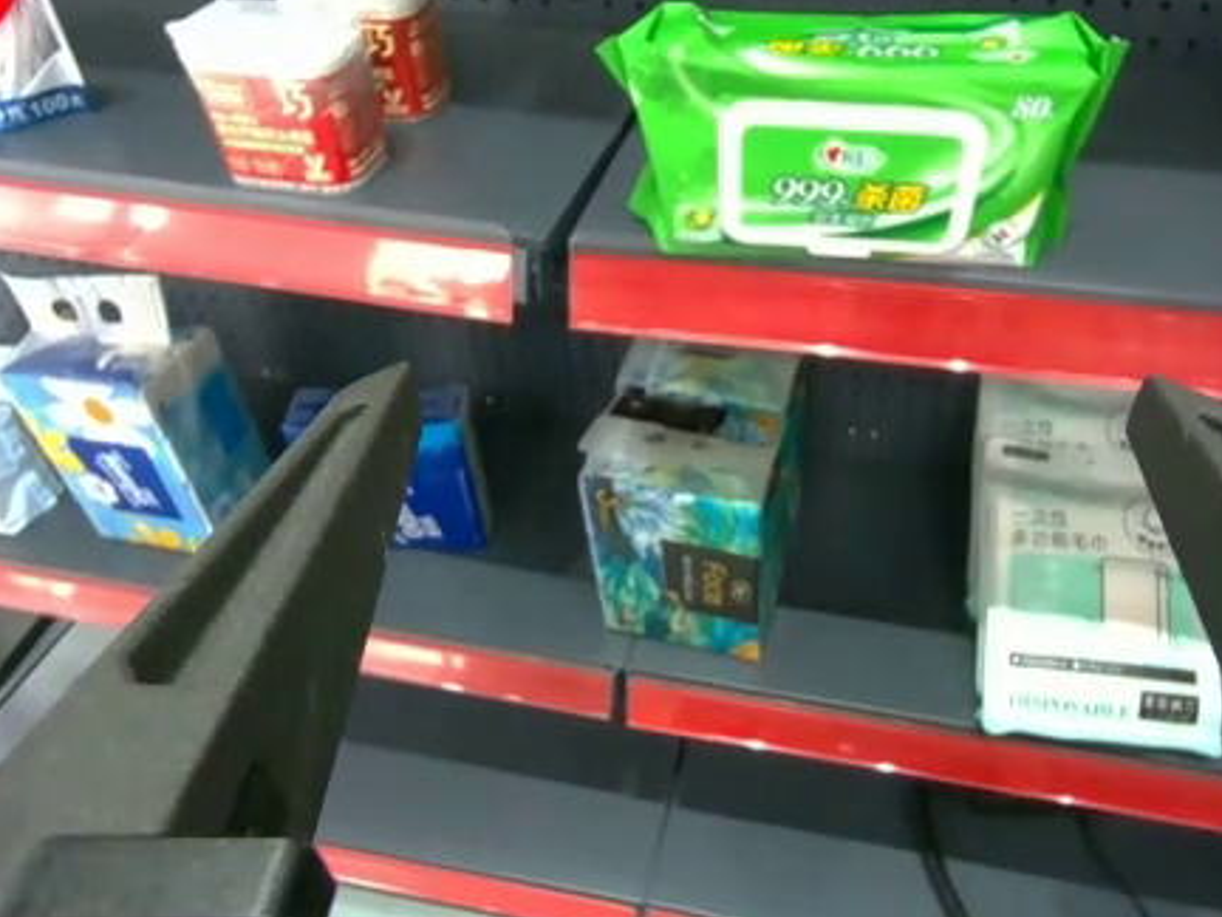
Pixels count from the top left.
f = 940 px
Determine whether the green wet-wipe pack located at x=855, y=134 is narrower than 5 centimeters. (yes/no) No
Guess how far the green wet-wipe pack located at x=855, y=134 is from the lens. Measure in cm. 40.1 centimeters
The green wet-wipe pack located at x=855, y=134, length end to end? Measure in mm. 195 millimeters
